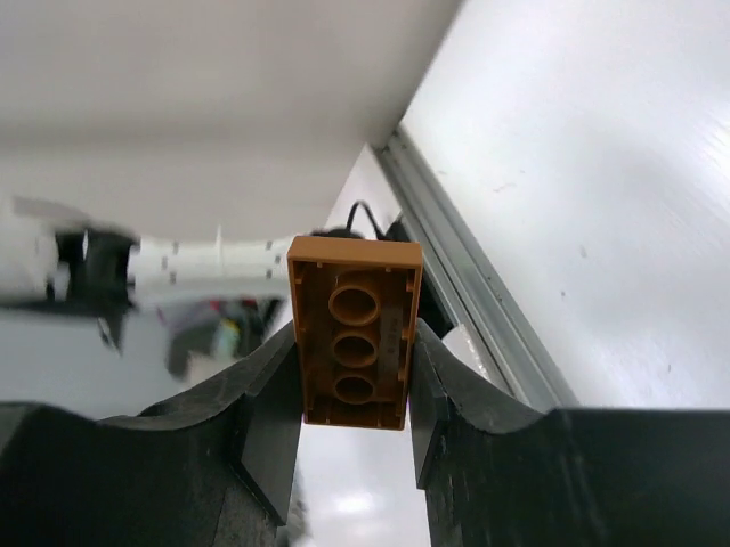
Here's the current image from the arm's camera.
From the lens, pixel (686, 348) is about thirty centimetres away.
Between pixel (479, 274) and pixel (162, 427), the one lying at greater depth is pixel (479, 274).
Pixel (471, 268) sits fifty-one centimetres from the camera.
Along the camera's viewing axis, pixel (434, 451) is eight centimetres out.
